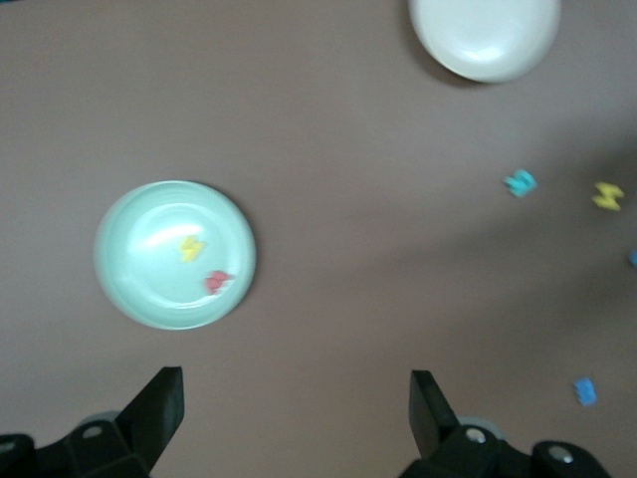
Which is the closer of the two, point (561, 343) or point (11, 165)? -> Point (11, 165).
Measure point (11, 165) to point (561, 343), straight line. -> 83.1 centimeters.
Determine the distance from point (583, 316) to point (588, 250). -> 10.3 centimeters.
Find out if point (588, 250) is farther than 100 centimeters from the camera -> No.
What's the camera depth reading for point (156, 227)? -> 52.2 centimeters.
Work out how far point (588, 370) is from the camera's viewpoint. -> 60.2 centimeters.
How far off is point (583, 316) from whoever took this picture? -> 59.4 centimeters.
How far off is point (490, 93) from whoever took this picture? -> 55.2 centimeters.
